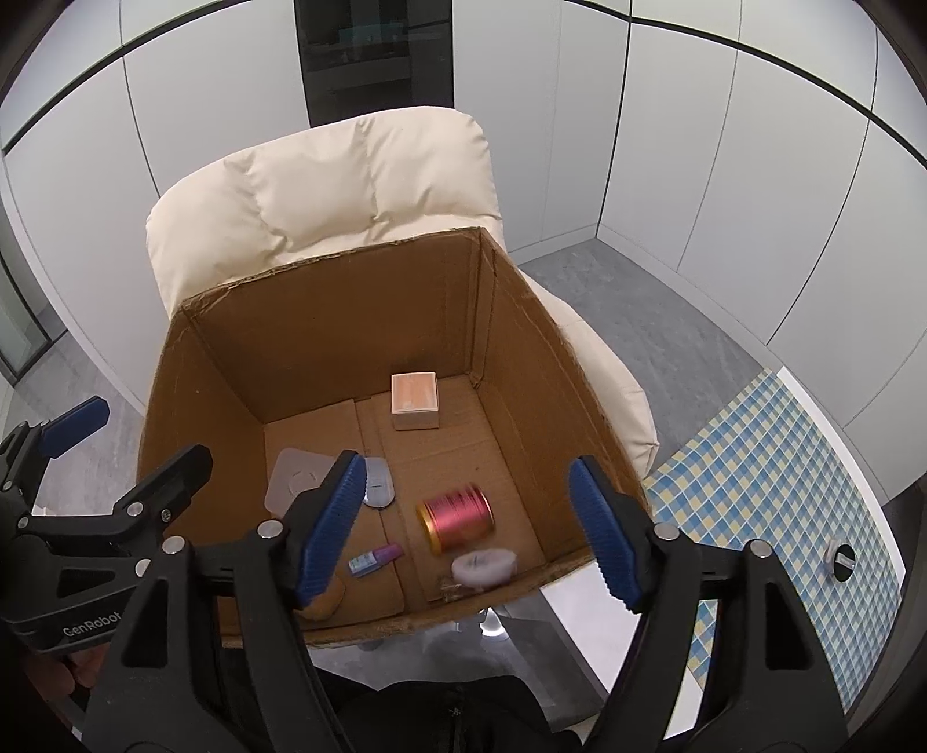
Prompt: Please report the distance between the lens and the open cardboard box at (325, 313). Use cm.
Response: 32 cm.

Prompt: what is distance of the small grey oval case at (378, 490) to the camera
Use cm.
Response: 35 cm.

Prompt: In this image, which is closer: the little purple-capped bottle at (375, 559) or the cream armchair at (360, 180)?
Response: The little purple-capped bottle.

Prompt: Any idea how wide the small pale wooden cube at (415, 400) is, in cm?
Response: 5 cm.

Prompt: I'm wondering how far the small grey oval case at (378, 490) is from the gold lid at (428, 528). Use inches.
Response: 3 in.

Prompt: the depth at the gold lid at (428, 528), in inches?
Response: 12 in.

